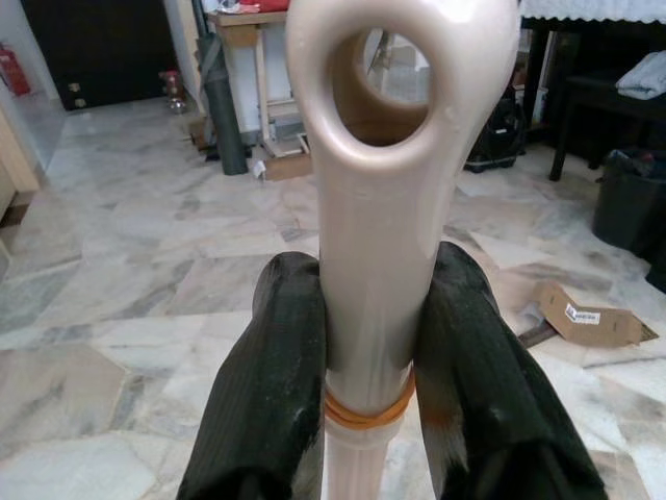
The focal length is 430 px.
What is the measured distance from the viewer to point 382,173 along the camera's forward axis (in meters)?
0.061

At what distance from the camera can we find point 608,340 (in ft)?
3.543

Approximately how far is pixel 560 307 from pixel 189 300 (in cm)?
106.9

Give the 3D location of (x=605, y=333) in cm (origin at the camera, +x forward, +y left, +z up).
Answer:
(109.6, -69.5, -21.5)

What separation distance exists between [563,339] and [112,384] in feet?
3.762

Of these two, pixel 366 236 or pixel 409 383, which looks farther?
pixel 409 383

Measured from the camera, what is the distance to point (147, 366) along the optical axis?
1.089 m

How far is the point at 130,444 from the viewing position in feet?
3.007

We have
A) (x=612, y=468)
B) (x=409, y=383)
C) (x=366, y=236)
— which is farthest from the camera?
(x=612, y=468)

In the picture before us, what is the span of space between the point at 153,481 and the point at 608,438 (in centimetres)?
93.6

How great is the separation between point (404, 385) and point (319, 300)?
3.6 cm

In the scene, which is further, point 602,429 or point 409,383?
point 602,429

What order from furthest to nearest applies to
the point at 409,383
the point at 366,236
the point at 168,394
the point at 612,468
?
1. the point at 168,394
2. the point at 612,468
3. the point at 409,383
4. the point at 366,236

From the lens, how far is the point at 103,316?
1253 millimetres

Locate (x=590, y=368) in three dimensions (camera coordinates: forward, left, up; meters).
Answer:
(1.013, -0.608, -0.281)

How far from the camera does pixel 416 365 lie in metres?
0.093

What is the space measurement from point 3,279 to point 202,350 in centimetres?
85.2

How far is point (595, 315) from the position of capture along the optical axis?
1.150m

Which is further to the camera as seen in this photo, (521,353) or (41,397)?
(41,397)

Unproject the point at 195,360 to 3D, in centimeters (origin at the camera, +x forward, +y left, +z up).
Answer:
(109.3, 36.8, -28.4)

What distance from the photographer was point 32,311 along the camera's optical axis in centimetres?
128.7

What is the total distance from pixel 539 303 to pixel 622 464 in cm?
41.8

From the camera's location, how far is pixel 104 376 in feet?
3.503
